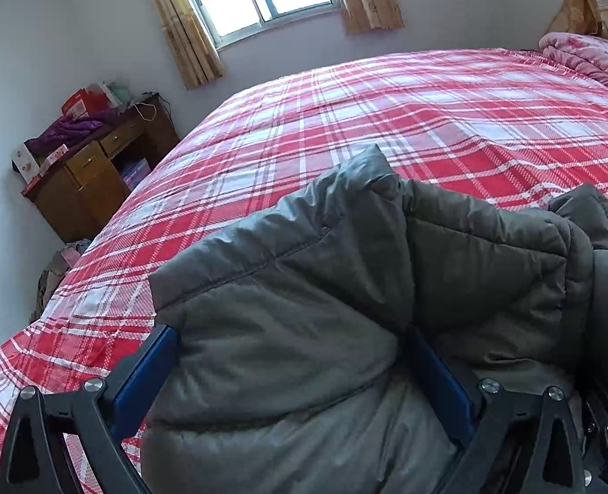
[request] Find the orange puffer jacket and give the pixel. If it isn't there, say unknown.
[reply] unknown
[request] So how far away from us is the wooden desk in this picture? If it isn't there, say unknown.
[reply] 1185 mm
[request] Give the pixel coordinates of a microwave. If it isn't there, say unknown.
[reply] unknown
